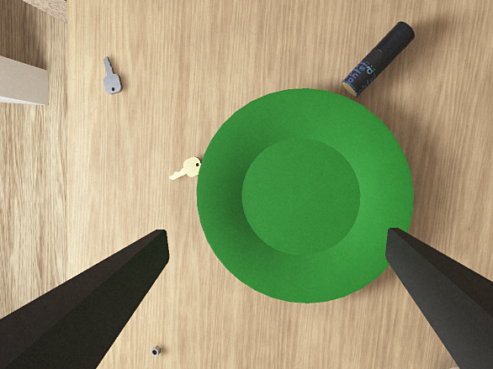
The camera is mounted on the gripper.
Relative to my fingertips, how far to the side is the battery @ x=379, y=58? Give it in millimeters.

Estimate: 91 millimeters right.

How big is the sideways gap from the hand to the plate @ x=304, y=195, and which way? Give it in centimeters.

About 2.7 centimeters right.

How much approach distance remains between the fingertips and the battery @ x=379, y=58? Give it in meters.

The battery @ x=379, y=58 is 0.132 meters ahead.

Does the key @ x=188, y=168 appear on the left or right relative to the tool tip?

Left, judging by the image.

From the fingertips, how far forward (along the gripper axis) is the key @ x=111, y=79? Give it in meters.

Around 0.198 meters forward.

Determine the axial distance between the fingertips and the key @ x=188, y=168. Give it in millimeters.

166 millimeters along the approach axis.

